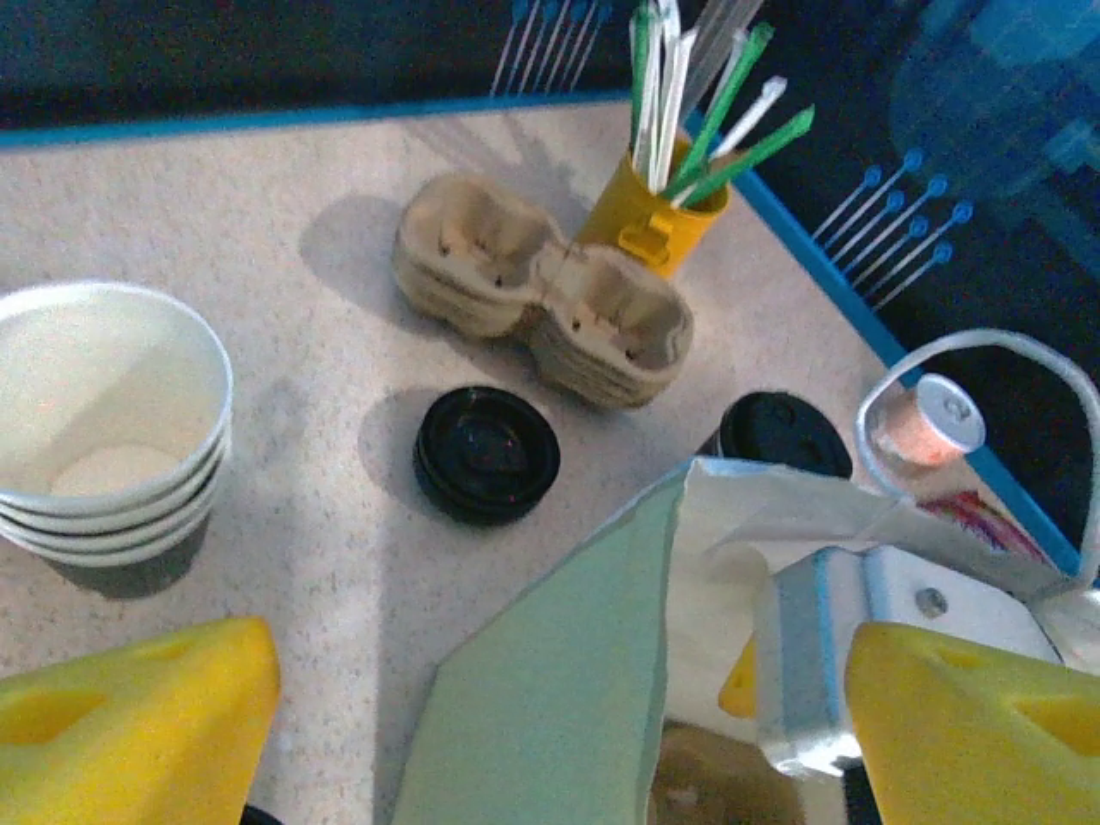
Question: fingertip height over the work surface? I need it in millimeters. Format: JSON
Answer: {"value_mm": 298}

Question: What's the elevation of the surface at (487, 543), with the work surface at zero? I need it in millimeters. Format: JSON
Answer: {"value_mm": 0}

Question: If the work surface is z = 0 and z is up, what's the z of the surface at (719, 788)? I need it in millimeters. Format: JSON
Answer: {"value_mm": 20}

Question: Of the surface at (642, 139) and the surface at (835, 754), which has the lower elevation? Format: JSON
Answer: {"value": "surface at (642, 139)"}

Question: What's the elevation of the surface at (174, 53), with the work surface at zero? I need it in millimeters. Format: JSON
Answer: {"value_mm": 47}

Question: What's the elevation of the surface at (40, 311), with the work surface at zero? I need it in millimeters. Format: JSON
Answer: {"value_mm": 159}

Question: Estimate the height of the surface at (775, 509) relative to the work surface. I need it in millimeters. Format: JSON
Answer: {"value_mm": 256}

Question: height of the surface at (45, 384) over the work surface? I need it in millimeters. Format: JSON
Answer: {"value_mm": 119}

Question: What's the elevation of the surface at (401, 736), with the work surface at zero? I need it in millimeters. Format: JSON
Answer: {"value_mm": 0}

